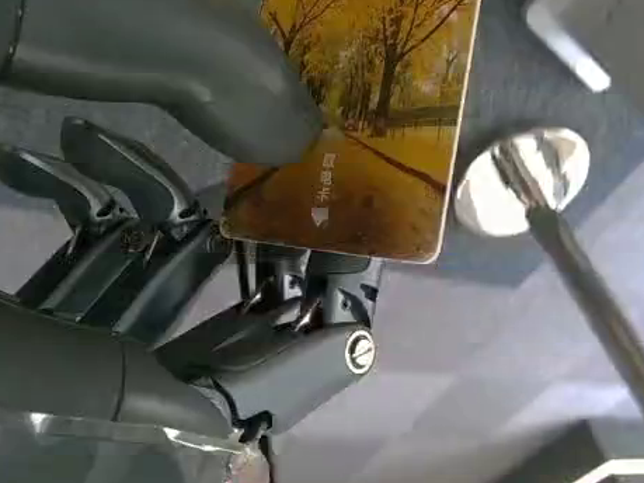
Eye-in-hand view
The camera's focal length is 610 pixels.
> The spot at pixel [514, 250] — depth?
Approximately 177.2 centimetres
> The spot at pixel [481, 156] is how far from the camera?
Approximately 148.7 centimetres
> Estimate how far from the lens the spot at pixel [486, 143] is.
Approximately 148.3 centimetres
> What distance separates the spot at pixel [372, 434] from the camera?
Approximately 251.3 centimetres
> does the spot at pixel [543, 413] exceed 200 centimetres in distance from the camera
Yes
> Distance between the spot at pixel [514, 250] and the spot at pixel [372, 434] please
Approximately 111.8 centimetres
